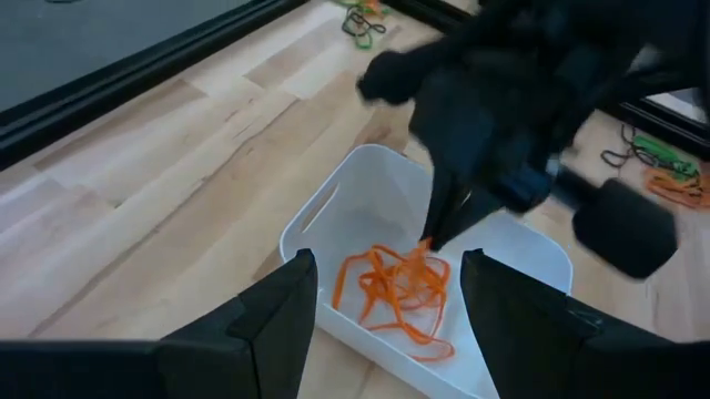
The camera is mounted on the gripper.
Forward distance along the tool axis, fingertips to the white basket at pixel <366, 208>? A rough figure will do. 24cm.
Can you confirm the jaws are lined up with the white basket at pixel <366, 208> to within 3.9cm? No.
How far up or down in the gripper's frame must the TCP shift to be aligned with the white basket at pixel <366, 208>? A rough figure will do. 7cm down.
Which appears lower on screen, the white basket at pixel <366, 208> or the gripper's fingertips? The gripper's fingertips.
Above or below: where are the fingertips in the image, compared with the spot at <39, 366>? Above.
